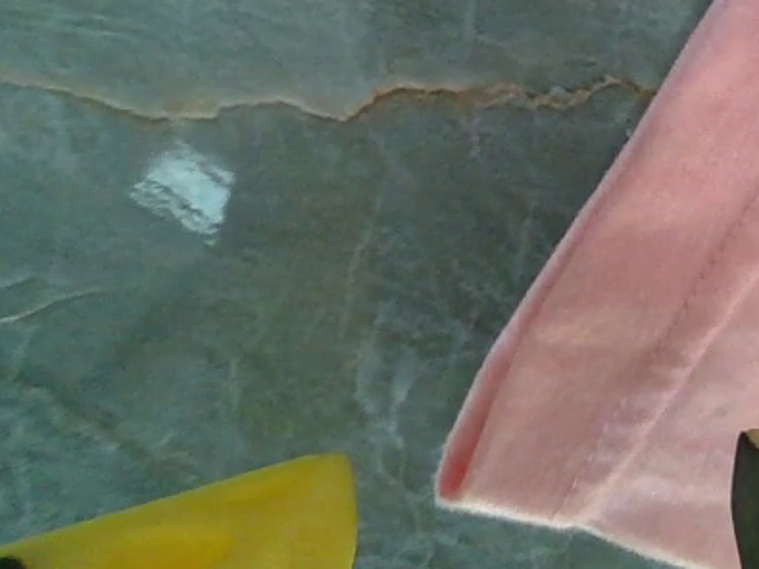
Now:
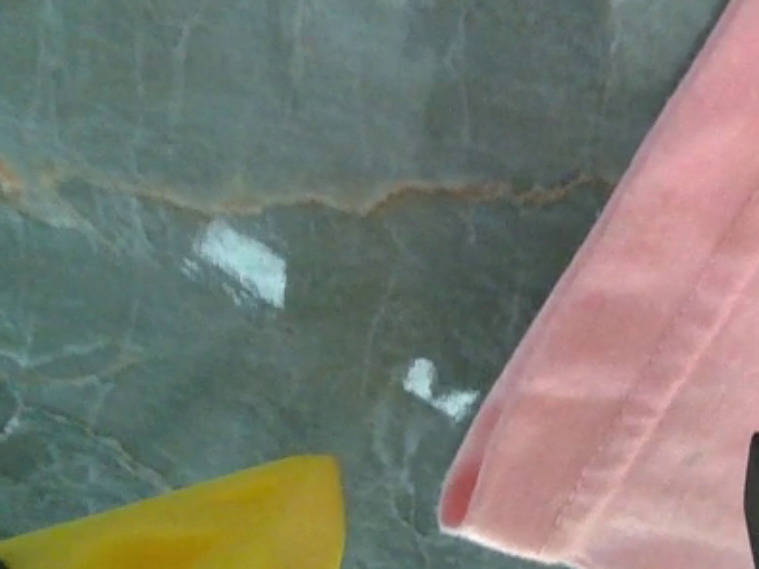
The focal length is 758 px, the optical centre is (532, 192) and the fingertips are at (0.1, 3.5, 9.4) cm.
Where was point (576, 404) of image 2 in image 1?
[598, 353]
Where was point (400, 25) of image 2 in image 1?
out of view
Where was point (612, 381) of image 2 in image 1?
[640, 327]
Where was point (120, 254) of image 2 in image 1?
[38, 167]
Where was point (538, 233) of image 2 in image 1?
[555, 145]
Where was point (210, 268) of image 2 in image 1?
[153, 184]
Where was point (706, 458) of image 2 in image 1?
[739, 410]
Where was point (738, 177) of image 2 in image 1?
out of view
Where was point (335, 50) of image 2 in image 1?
out of view
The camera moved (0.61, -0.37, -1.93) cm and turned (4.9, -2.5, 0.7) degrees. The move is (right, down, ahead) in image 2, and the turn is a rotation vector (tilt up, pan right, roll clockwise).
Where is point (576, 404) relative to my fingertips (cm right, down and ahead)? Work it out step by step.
Same point in image 1: (598, 353)
Lens distortion: small
With the camera's turn undone = (598, 353) rotated by (-4.9, 2.5, -0.7) degrees = (636, 422)
Disparity in x = 636 - 576 = 60 px
Pixels from centre = 636 - 532 = 104 px
Depth = (focal length × move right - pixels from centre × move ahead) / disparity = (758 × 0.61 - 104 × (-1.93)) / 60 = (462.38 - (-200.72)) / 60 = 663.1 / 60 = 11.1 cm
Right of the camera = (x - centre x) × depth / focal length = (576 - 532) × 11.1 / 758 = 0.6 cm
Down from the camera = (y - centre y) × depth / focal length = (404 - 192) × 11.1 / 758 = 3.1 cm
From the fingertips = (right, down, depth) - fingertips = (0.6, 3.1, 11.1) - (0.1, 3.5, 9.4) = (0.5, -0.4, 1.7) cm
Between the fingers? no
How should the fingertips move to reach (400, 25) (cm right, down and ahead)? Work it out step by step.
Same point in image 1: out of view, so can't triangulate
Depth ≈ 10.7 cm
Right of the camera = (x - centre x) × depth / focal length = (400 - 532) × 10.7 / 758 = -1.9 cm
Down from the camera = (y - centre y) × depth / focal length = (25 - 192) × 10.7 / 758 = -2.4 cm
From the fingertips = (right, down, depth) - fingertips = (-1.9, -2.4, 10.7) - (0.1, 3.5, 9.4) = (-2.0, -5.9, 1.3) cm
Between the fingers? no
